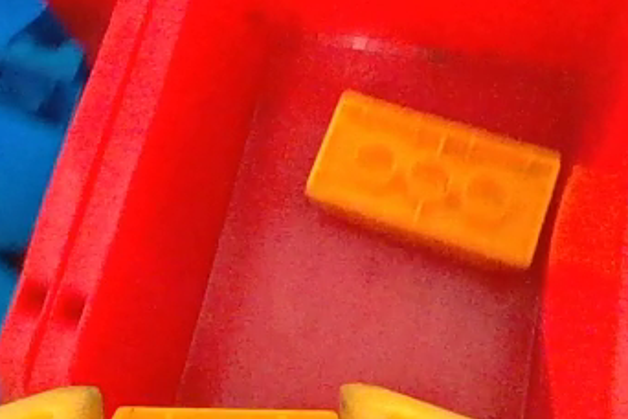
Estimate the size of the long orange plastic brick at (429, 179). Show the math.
Real size: about 6.3 cm
Edges: (321, 147), (543, 213)
Apparent size = sqrt((543 - 321)^2 + (213 - 147)^2) = 232 px
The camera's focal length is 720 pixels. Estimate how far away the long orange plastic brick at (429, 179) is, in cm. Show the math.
Depth = focal length * real size / apparent size = 720 * 6.3 / 232 = 19.6 cm
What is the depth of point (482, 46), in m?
0.226
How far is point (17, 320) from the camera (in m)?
0.158
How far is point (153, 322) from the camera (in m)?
0.188
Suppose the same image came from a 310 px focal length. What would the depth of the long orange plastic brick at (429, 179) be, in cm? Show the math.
Depth = focal length * real size / apparent size = 310 * 6.3 / 232 = 8.4 cm
